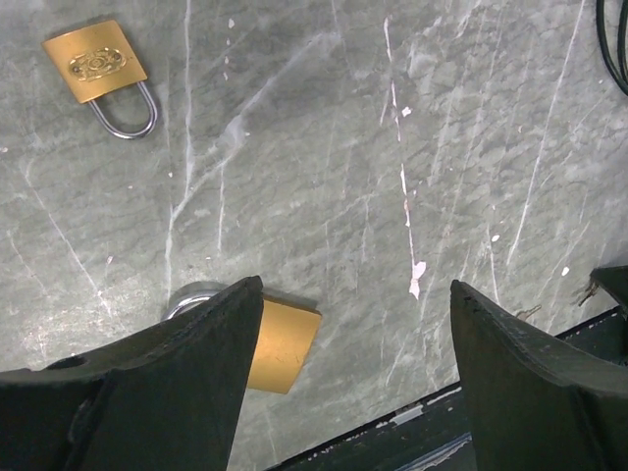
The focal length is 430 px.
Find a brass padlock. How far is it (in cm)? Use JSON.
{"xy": [94, 59], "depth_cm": 21.5}
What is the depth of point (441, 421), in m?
0.410
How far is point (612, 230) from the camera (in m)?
0.444
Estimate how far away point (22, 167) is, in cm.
22.2
